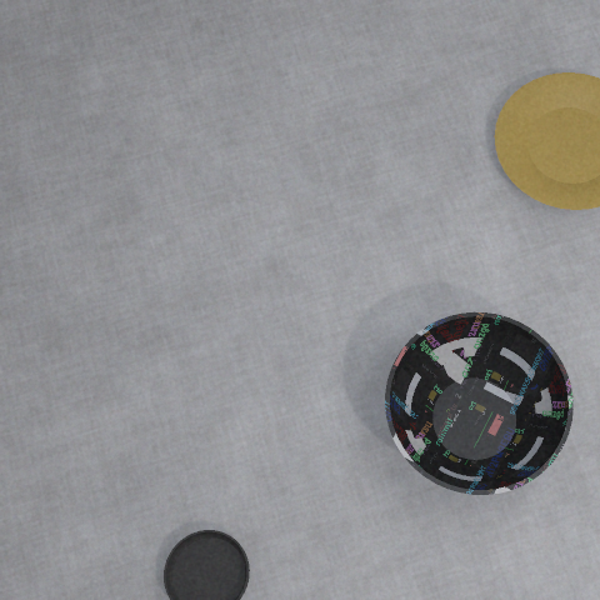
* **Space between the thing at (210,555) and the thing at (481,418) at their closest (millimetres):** 148 millimetres
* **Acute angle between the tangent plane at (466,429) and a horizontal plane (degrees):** 0 degrees
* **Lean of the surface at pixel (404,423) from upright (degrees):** 31 degrees
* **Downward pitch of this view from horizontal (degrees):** 69 degrees
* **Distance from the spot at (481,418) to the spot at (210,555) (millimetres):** 247 millimetres
